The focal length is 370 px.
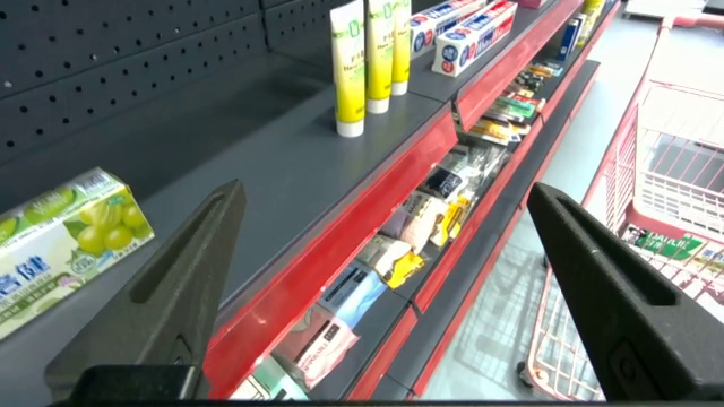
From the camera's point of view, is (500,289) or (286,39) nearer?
(286,39)

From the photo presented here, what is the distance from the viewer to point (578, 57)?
155.6 cm

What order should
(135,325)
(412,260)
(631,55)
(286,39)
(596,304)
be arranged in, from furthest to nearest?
(631,55) → (412,260) → (286,39) → (596,304) → (135,325)

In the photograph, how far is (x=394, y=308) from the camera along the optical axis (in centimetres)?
73.0

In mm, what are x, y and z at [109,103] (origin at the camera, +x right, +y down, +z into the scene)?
(-297, -124, 432)

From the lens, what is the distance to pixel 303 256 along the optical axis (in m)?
0.280

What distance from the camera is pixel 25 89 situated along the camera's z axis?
369mm

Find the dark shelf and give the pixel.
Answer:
[283,170]

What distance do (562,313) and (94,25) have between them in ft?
4.707

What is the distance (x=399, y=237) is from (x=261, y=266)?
566mm

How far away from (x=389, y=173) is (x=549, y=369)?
3.511 ft

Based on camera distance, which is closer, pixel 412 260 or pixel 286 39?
pixel 286 39

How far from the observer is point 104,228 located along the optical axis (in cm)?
25.7

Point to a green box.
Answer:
(68,244)

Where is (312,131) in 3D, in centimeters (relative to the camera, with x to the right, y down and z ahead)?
(-5.3, -8.2, 39.4)

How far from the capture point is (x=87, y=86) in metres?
0.410

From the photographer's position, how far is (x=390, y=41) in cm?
37.2

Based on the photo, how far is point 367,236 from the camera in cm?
33.7

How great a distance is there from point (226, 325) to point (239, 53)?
0.442m
